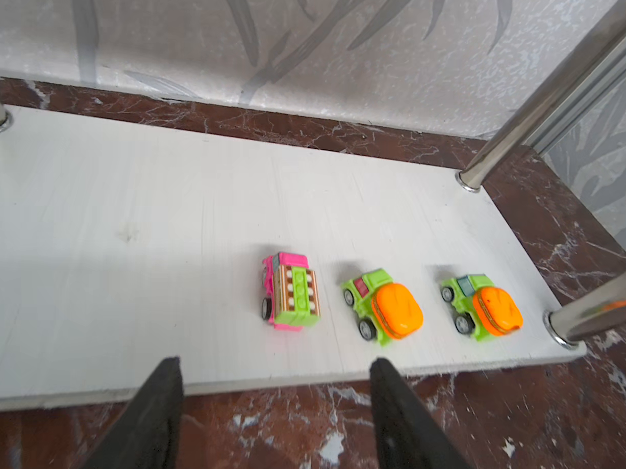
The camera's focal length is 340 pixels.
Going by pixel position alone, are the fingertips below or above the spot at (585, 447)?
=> above
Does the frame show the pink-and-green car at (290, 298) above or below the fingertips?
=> above
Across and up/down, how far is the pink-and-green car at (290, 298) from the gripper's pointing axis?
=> right 8 millimeters, down 58 millimeters
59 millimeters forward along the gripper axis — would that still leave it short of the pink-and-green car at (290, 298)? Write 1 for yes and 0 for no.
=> 1
